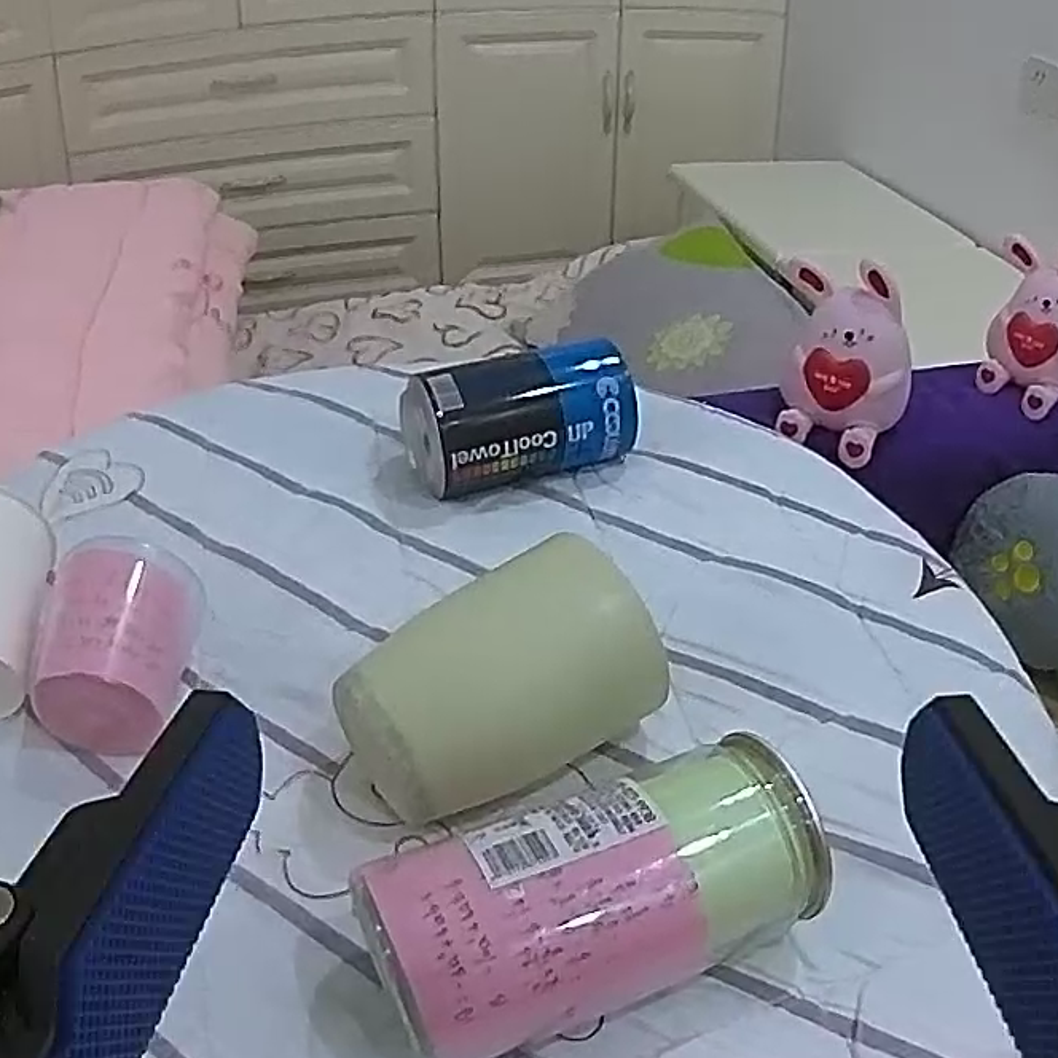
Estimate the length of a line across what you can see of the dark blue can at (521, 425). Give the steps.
True size: about 6.5 cm
Endpoints: (505, 353), (533, 479)
Size in pixels = sqrt((533 - 505)^2 + (479 - 353)^2) = 129 px
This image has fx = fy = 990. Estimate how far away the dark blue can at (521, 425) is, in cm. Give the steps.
Depth = focal length * true size / size in pixels = 990 * 6.5 / 129 = 49.9 cm
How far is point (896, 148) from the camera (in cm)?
172.8
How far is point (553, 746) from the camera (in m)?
0.328
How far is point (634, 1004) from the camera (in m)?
0.271
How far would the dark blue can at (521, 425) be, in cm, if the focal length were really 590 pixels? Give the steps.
Depth = focal length * true size / size in pixels = 590 * 6.5 / 129 = 29.7 cm
